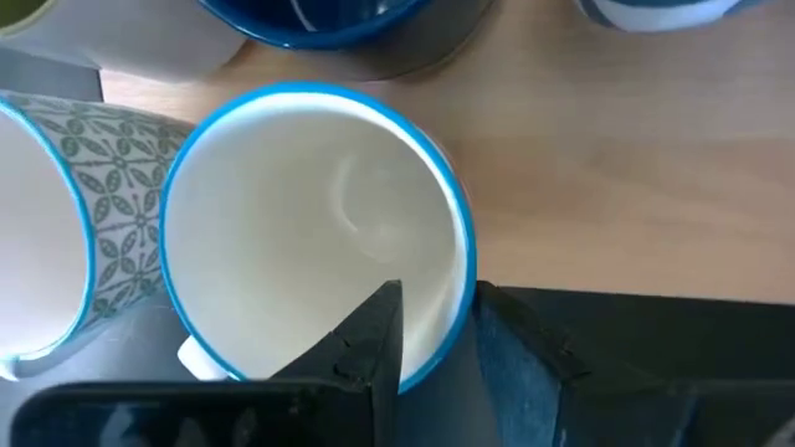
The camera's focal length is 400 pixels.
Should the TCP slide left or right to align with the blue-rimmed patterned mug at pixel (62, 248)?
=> The blue-rimmed patterned mug at pixel (62, 248)? left.
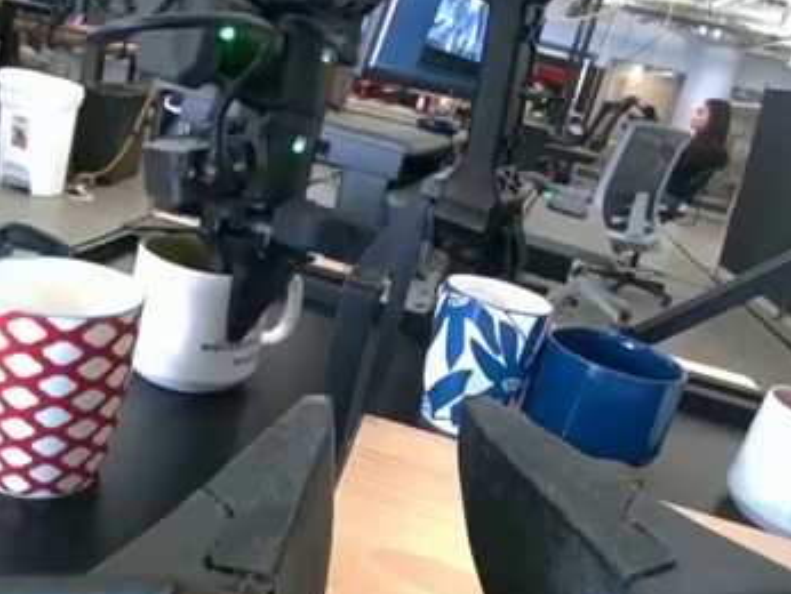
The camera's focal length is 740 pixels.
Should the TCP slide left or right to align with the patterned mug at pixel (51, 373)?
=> The patterned mug at pixel (51, 373)? left.
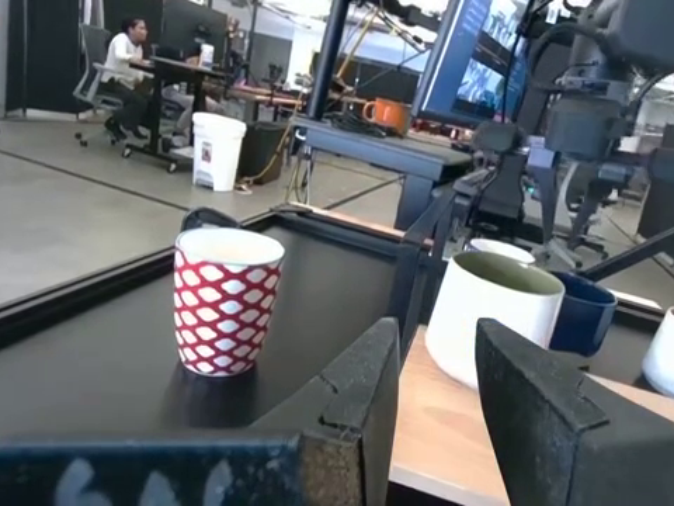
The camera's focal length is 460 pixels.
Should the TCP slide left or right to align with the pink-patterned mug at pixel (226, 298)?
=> The pink-patterned mug at pixel (226, 298)? left.
